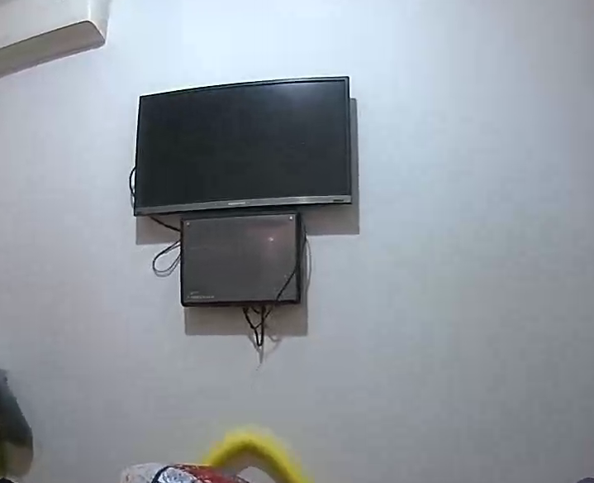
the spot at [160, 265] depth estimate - 1.73 m
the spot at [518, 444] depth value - 1.51 m
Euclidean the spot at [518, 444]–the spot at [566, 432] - 0.19 m
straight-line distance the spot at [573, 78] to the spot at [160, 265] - 1.64 m
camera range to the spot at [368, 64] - 1.73 m
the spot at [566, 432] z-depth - 1.50 m
